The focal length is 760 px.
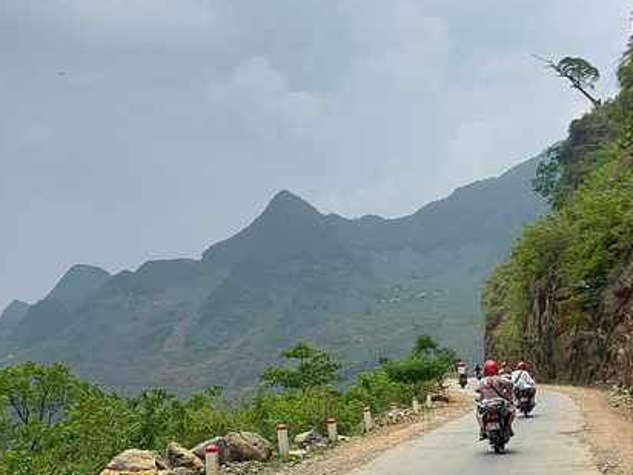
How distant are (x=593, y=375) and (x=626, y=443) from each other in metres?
28.0

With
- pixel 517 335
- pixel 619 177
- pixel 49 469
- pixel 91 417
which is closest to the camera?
pixel 49 469

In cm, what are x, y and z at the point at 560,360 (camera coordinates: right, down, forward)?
(1587, 800, 4873)

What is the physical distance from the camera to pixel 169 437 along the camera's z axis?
17902mm

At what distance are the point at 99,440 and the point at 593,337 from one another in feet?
108

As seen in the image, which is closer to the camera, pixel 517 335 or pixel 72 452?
pixel 72 452

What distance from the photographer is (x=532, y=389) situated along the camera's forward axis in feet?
72.2

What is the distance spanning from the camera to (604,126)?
6457cm

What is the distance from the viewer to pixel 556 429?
18017mm

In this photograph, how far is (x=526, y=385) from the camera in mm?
21573

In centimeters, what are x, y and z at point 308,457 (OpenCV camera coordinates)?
(-18, 511, 1768)

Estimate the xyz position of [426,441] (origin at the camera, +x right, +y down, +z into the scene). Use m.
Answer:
(2.56, 4.74, 17.49)

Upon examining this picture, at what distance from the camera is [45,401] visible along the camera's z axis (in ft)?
62.8

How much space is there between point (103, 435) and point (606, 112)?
165 ft

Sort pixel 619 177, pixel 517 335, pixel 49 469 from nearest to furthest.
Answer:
pixel 49 469 < pixel 619 177 < pixel 517 335

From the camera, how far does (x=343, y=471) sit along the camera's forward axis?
13932 millimetres

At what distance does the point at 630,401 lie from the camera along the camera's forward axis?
2760 centimetres

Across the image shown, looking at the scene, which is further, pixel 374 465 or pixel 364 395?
pixel 364 395

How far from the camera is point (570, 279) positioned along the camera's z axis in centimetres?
4350

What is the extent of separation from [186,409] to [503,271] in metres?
62.4

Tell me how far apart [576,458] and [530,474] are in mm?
1879

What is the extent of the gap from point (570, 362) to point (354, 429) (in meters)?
27.0
